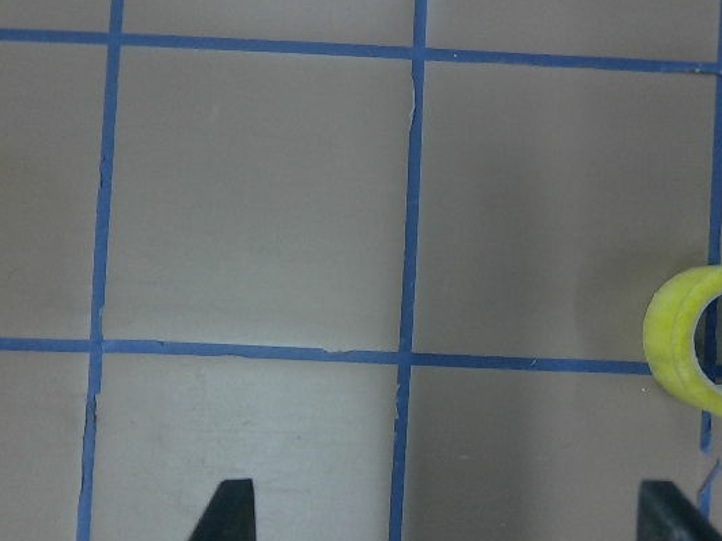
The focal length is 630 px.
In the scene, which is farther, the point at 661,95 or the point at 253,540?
the point at 661,95

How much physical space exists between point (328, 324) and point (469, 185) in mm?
155

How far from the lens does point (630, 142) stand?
1.602 ft

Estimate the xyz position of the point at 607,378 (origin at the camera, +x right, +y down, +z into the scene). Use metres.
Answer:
(0.193, 0.085, 0.487)

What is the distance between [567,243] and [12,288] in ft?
1.422

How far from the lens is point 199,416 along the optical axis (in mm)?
495

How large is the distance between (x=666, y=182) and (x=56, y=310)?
488 mm

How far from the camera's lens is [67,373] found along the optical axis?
0.499m

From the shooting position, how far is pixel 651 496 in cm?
13.5

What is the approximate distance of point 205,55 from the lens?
1.643 feet

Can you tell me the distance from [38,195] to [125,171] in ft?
0.229

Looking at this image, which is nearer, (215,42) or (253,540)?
(253,540)

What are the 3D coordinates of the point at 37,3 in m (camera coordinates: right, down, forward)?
(-0.253, -0.210, 0.506)

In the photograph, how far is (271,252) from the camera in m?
0.496

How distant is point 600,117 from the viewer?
0.489 m

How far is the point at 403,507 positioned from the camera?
0.488 m

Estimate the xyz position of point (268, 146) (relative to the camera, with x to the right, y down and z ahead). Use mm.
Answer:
(-72, -97, 498)

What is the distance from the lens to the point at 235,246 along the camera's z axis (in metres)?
0.497

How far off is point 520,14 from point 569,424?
0.326 m

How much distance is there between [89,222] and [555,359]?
0.379 metres
